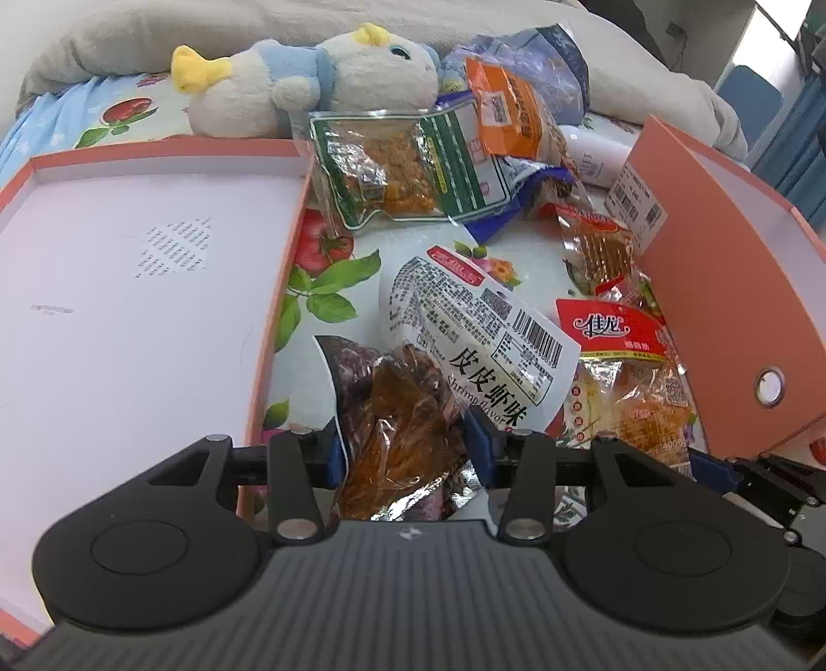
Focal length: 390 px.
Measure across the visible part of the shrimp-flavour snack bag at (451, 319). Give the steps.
Actual size ≈ 10.6 cm
Edge pixels: (387, 270), (561, 404)
Size in pixels = √((561 − 387)² + (404 − 270)²) = 220 px
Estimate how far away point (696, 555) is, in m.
0.043
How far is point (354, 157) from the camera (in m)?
0.258
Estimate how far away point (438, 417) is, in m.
0.140
